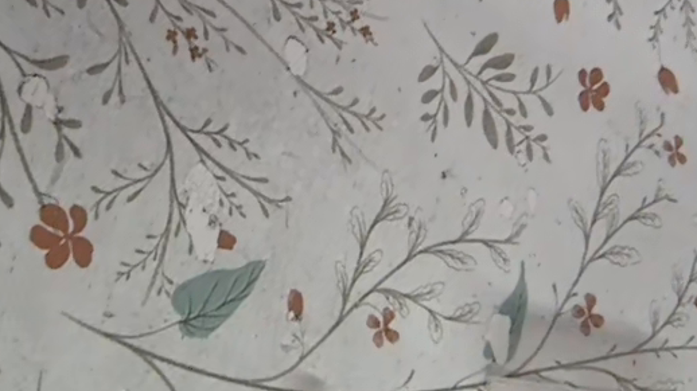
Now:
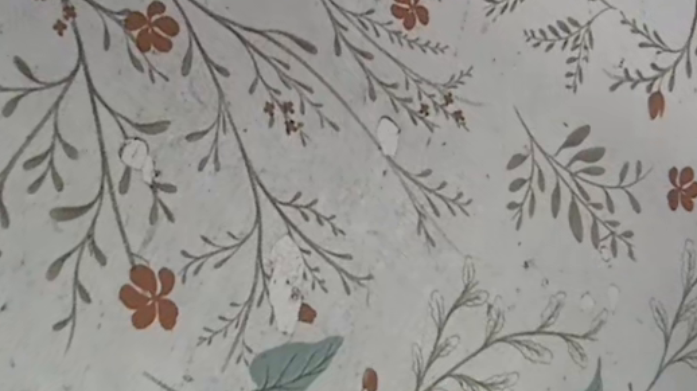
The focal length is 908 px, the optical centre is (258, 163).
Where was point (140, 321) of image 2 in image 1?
[54, 261]
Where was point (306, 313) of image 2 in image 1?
[225, 240]
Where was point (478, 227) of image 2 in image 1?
[393, 141]
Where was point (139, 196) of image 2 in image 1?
[42, 134]
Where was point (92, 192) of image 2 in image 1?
out of view
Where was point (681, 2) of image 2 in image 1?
out of view
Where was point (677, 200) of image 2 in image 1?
[588, 101]
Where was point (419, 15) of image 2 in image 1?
out of view
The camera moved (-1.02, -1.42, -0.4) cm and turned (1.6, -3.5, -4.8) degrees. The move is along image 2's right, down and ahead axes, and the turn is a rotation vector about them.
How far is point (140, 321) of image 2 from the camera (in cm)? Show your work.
Same point in image 1: (54, 261)
Lens distortion: small, but non-square pixels can throw off triangulation
Estimated depth ≈ 26.5 cm
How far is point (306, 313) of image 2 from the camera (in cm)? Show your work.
Same point in image 1: (225, 240)
Lens distortion: small, but non-square pixels can throw off triangulation
Estimated depth ≈ 28.4 cm
